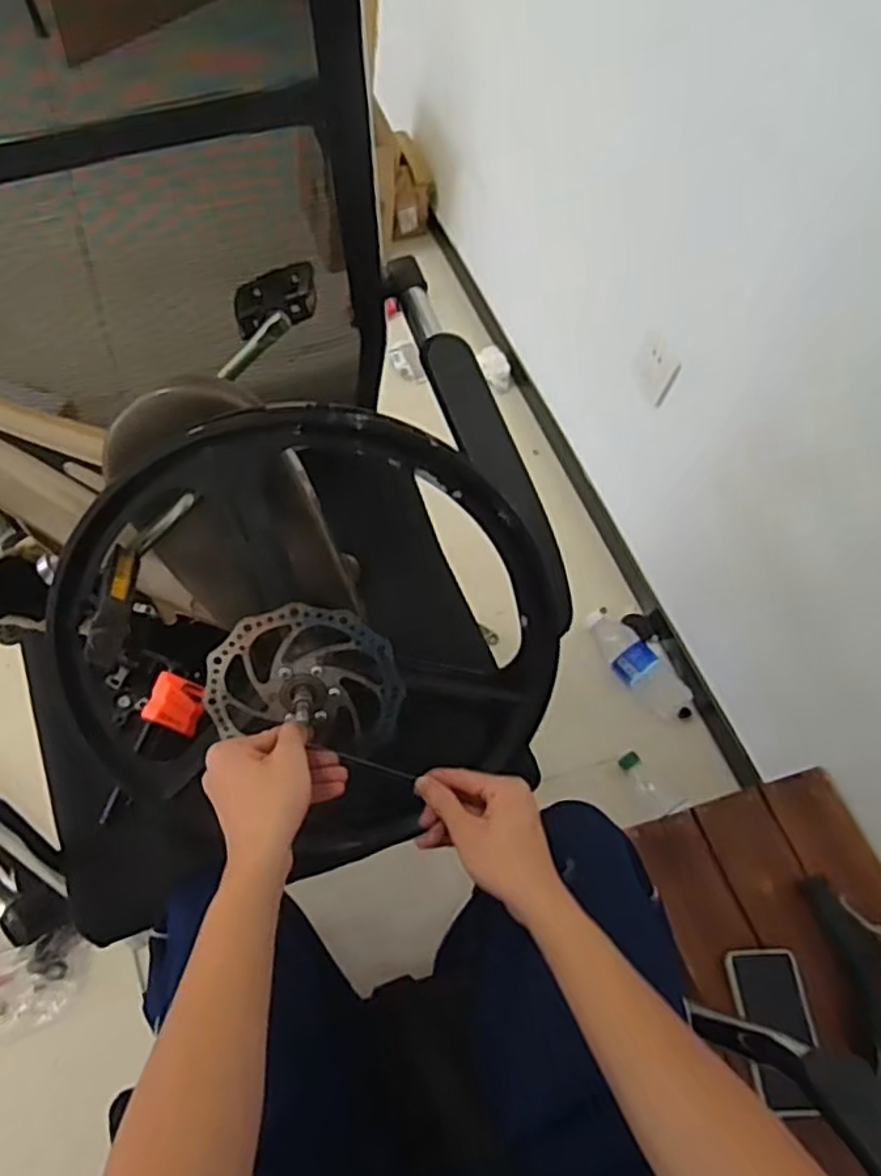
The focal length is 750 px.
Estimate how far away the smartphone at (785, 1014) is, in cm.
83.0
